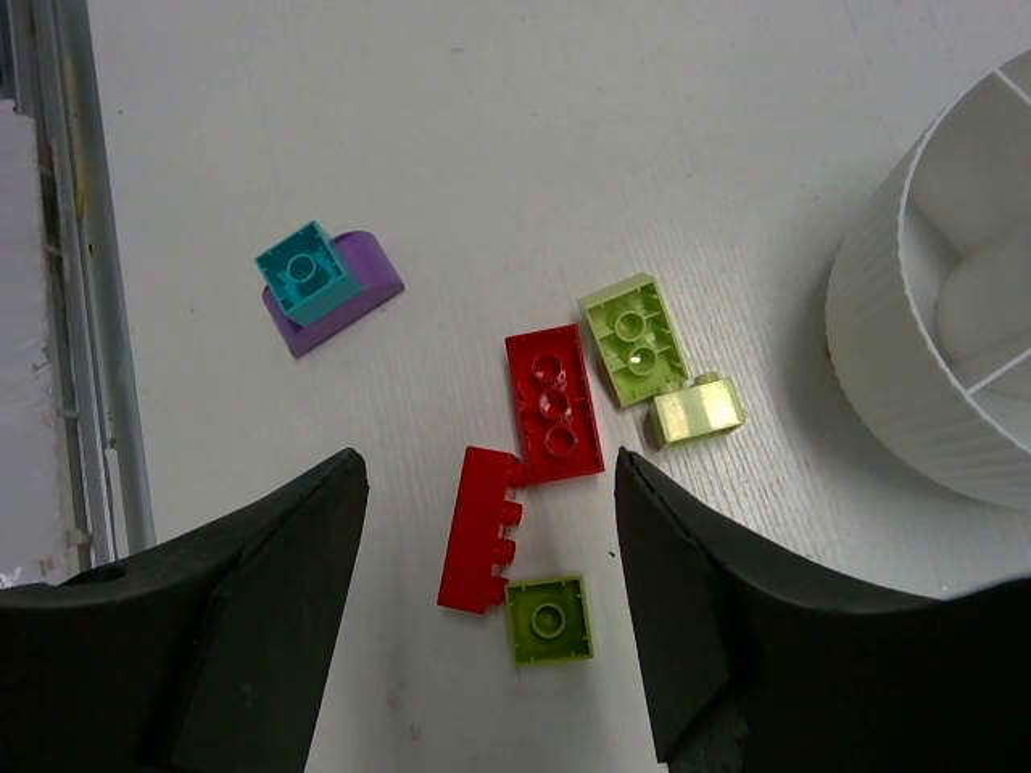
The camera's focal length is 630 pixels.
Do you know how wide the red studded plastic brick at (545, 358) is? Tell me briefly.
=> roughly 3.2 cm
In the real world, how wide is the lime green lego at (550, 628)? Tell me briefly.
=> Just about 3.1 cm.
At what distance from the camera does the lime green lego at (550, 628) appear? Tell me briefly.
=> Approximately 25.3 cm.
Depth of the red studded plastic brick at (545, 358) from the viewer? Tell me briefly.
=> About 26.9 cm from the camera.
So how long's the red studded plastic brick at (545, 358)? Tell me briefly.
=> Somewhere around 6.3 cm.
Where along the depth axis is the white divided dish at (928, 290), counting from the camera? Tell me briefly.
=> It's about 24.9 cm away.
